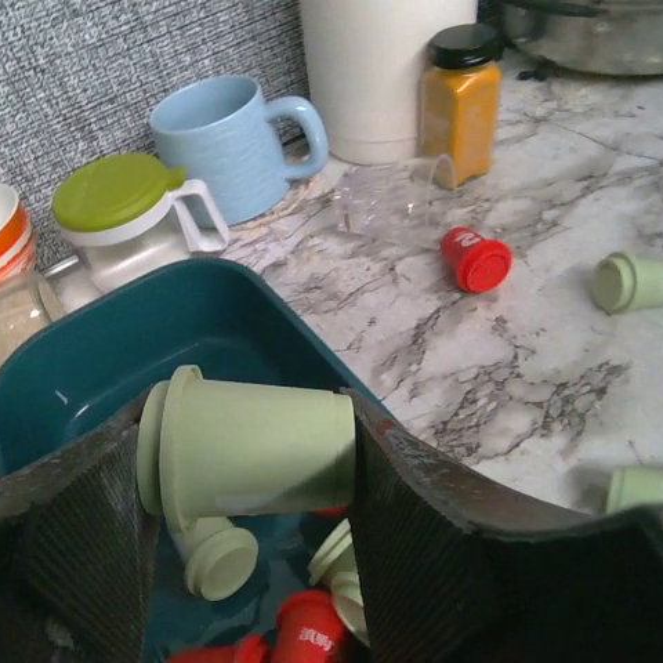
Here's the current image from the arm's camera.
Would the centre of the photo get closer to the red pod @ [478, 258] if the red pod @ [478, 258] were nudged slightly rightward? No
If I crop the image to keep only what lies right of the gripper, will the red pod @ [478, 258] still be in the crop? Yes
